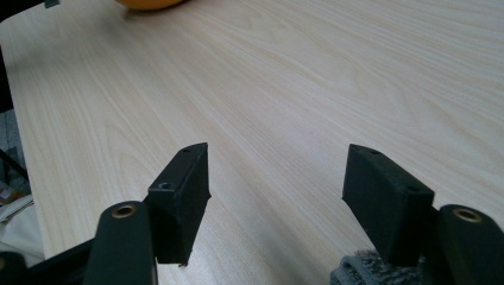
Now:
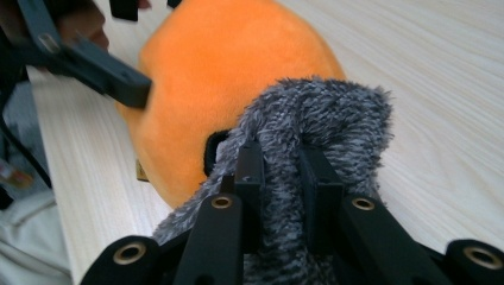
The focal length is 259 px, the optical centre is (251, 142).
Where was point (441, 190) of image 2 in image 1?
[406, 127]
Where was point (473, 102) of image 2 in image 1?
[436, 48]
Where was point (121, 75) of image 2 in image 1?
moved
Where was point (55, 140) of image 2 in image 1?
[30, 126]
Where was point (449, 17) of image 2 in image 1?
out of view
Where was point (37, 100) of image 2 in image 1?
[15, 93]
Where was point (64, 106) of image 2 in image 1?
[41, 96]
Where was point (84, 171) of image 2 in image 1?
[58, 149]
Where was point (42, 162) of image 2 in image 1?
hidden
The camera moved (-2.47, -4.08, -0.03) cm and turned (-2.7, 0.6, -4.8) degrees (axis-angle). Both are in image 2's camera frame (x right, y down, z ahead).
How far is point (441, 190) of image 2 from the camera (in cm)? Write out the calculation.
Match in image 1: (406, 127)
Lens distortion: small
Without the rotation = (406, 127) rotated by (2.7, -0.6, 4.8) degrees = (404, 128)
Disparity in y = 128 - 190 = -62 px
Pixels from centre = 128 - 142 = -14 px
Depth = (focal length · move down - pixels from centre · move ahead) / disparity = (259 · (-4.08) - (-14) · (-0.03)) / (-62) = (-1056.72 - 0.42) / (-62) = -1057.14 / (-62) = 17.1 cm
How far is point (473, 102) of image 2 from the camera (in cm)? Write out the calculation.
Match in image 1: (436, 48)
Lens distortion: small
Without the rotation = (436, 48) rotated by (2.7, -0.6, 4.8) degrees = (443, 51)
Disparity in y = 51 - 102 = -51 px
Pixels from centre = 51 - 142 = -91 px
Depth = (focal length · move down - pixels from centre · move ahead) / disparity = (259 · (-4.08) - (-91) · (-0.03)) / (-51) = (-1056.72 - 2.73) / (-51) = -1059.45 / (-51) = 20.8 cm
